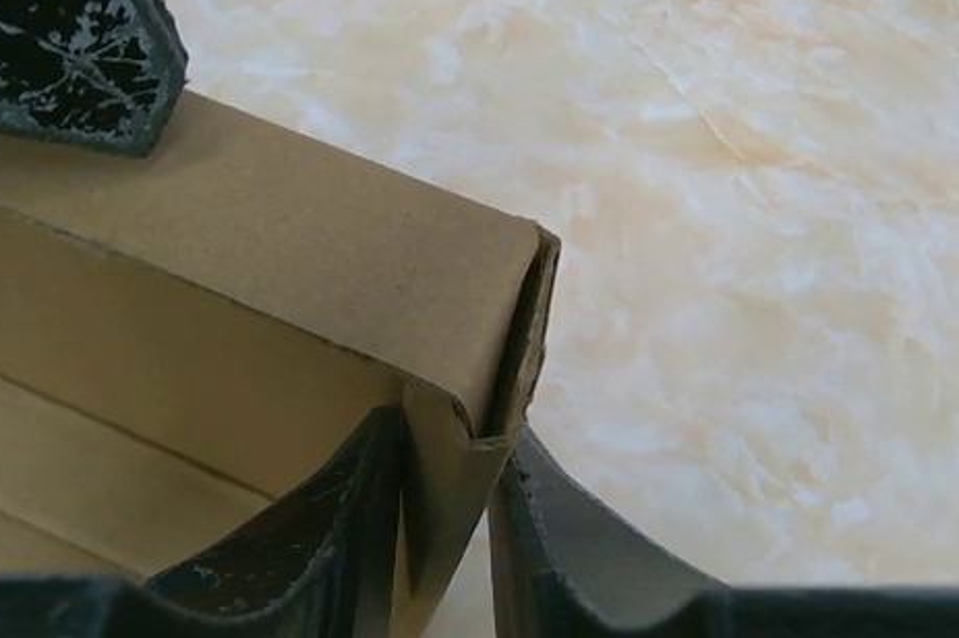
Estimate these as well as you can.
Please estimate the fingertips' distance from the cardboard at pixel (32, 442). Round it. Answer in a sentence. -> Distance from the claw tips to the cardboard is estimated at 10 centimetres.
